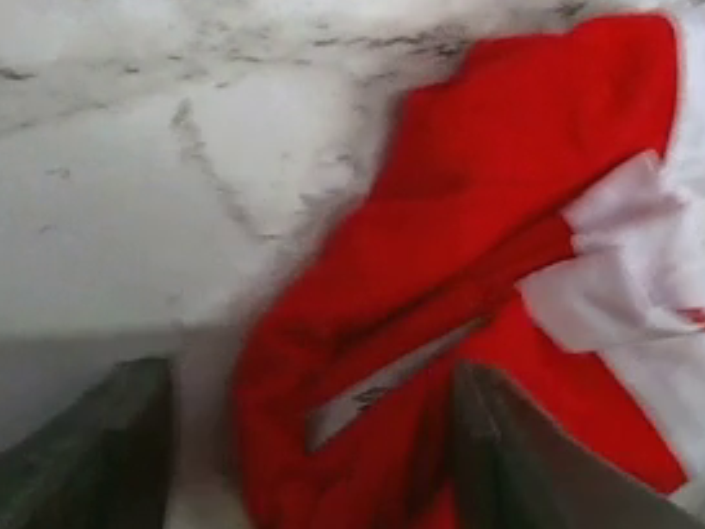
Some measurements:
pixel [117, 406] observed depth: 12.0 centimeters
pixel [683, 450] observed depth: 20.5 centimeters
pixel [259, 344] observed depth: 15.9 centimeters
